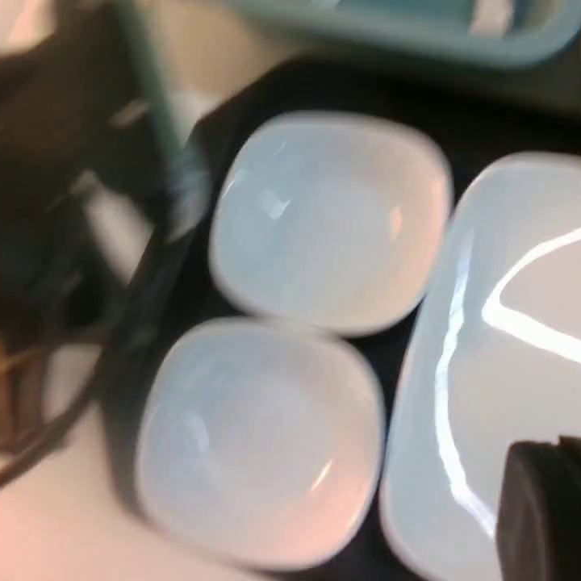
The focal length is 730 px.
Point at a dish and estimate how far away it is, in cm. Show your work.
Position in the image: (264, 412)
Opposite edges: (143, 420), (379, 469)
Size in the image = √((379 − 143)² + (469 − 420)²) = 241 px
Physical size ≈ 13.6 cm
Depth = focal length × physical size / size in the image = 730 × 13.6 / 241 = 41.2 cm
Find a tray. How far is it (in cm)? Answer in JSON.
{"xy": [483, 130], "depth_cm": 42.2}
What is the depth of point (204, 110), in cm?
46.7
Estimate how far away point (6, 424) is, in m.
0.249
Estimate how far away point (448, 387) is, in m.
0.397
